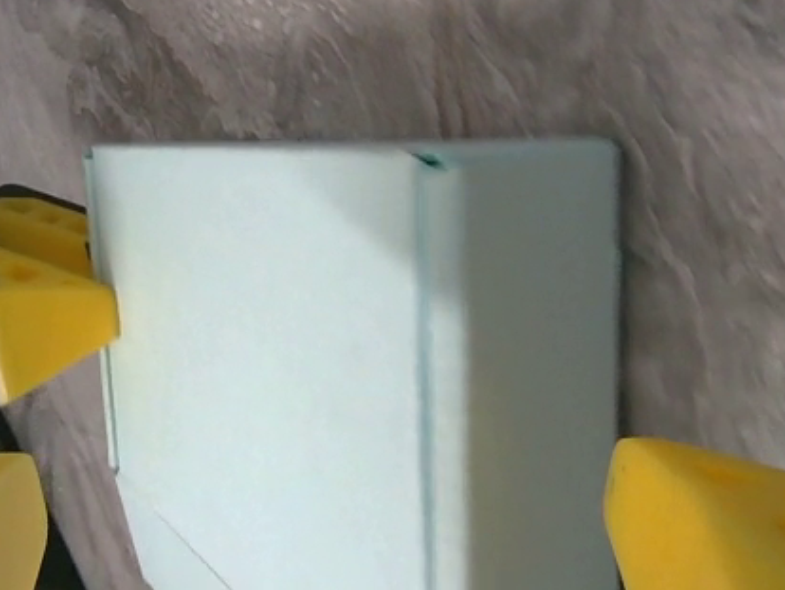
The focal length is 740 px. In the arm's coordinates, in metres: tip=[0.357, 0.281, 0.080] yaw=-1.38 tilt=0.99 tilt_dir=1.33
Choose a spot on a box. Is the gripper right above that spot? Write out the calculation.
Box: at (332, 391)
Going straight down, the gripper lands at: (473, 427)
Offset right in the picture ≈ -0.027 m
Offset up in the picture ≈ -0.001 m
Picture right, in the arm's axes = (cos(yaw), sin(yaw)) = (cos(-1.38), sin(-1.38)) = (0.190, -0.982)
Picture up, in the arm's axes = (-sin(yaw), cos(yaw)) = (0.982, 0.190)
Move = offset right × picture right + offset up × picture up = -0.027 × (0.190, -0.982) + (-0.001) × (0.982, 0.190) = (-0.006, 0.026) m
Target = tip + move = (0.357, 0.281) + (-0.006, 0.026) = (0.351, 0.307) m
Length of the move = √((-0.006)² + 0.026²) = 0.027 m
Lined up (within 0.02 m)? 0.027 ≥ 0.02, so no
